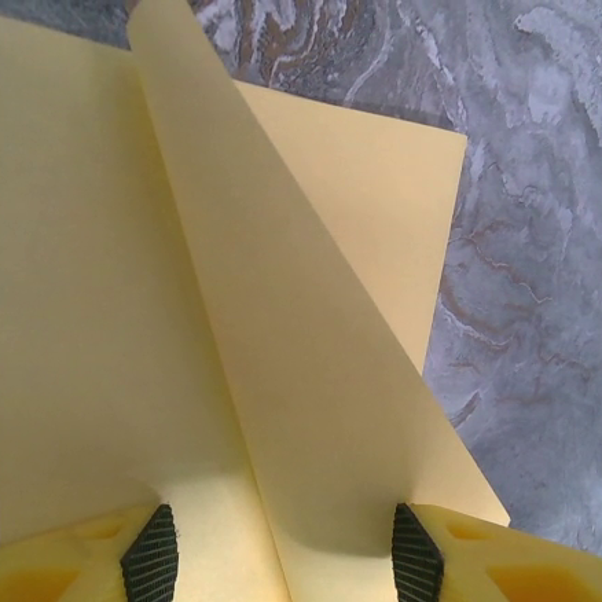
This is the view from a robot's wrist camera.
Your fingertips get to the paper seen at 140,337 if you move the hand 0.021 m left, 0.036 m up and 0.003 m forward.
